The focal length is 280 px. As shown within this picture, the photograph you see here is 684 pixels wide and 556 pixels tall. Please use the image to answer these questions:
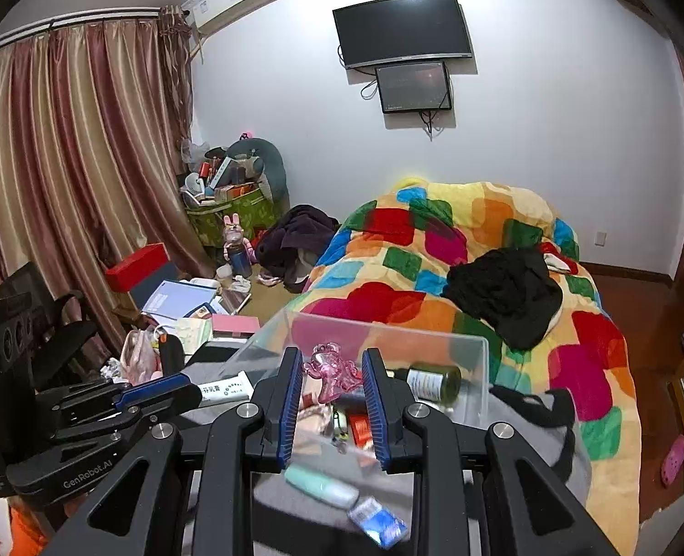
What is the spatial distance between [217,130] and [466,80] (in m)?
1.80

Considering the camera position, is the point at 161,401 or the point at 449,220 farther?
the point at 449,220

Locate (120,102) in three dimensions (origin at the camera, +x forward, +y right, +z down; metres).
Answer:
(1.110, -1.387, -1.149)

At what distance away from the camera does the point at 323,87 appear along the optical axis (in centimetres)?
147.8

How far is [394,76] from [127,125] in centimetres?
165.2

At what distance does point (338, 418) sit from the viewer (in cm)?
26.4

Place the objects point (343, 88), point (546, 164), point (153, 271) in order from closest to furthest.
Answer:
1. point (153, 271)
2. point (546, 164)
3. point (343, 88)

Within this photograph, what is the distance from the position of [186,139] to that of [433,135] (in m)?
1.76

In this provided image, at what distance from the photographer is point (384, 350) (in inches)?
12.69

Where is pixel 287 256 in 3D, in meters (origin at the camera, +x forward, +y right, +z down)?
(1.060, -0.208, -0.084)

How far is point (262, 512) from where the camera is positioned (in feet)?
0.59

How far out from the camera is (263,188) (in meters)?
1.78

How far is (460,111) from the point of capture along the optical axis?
4.213 feet

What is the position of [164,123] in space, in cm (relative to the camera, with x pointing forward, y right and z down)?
(152.9, -127.1, -114.5)

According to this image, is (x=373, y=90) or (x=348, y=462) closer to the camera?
(x=348, y=462)

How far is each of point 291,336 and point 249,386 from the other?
18.5cm

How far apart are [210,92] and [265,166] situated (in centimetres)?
87.2

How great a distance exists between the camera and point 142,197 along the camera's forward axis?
145.9cm

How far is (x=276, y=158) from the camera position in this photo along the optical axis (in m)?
1.76

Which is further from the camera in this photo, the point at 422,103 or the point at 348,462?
the point at 422,103

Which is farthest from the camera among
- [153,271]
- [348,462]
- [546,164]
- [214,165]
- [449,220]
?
[214,165]

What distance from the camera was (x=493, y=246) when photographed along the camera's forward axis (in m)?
0.76

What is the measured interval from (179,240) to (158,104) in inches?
41.88
